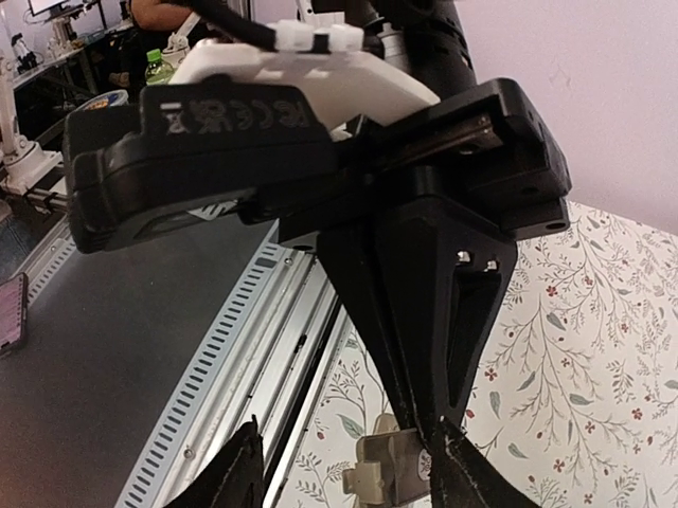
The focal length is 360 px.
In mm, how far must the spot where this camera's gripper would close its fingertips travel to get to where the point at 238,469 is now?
32

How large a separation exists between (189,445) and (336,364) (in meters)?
0.183

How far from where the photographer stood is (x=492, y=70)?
1.715ft

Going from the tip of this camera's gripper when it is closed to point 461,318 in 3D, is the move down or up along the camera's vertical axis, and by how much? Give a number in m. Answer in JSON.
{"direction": "up", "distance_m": 0.028}

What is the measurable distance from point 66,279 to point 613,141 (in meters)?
0.980

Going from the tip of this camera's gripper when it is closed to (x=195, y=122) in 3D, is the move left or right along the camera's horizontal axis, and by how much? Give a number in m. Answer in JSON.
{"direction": "left", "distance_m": 0.024}

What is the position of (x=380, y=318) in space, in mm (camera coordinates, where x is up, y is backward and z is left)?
(-20, -108, -12)

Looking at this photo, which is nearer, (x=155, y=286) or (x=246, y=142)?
(x=246, y=142)

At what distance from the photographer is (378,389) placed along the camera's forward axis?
14.24 inches

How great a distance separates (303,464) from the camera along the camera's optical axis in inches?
12.16

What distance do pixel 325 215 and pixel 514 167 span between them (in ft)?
0.200

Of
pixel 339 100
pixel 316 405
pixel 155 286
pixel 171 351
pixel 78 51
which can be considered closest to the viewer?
pixel 339 100

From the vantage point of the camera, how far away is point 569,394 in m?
0.337

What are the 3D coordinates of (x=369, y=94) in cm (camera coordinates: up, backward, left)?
(4.0, -8.6, -0.7)

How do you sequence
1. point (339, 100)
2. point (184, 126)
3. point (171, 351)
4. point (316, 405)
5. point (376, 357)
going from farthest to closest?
1. point (171, 351)
2. point (316, 405)
3. point (376, 357)
4. point (339, 100)
5. point (184, 126)

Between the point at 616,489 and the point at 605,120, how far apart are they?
0.575m

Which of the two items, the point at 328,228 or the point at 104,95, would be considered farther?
the point at 104,95

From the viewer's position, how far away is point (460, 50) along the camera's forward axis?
0.402 ft

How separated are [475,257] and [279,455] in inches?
11.98

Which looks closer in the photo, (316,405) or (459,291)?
(459,291)

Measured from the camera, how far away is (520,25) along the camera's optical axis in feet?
1.477

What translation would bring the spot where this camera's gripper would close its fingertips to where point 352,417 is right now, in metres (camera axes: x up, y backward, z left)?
(-0.117, -0.249, -0.011)

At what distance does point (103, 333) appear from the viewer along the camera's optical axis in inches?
15.91

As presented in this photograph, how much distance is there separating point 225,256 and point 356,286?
418 mm

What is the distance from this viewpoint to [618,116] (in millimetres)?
479

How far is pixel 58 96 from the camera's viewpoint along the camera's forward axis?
7.438 feet

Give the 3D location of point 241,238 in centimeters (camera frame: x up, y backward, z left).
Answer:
(1.9, -51.8, 14.6)
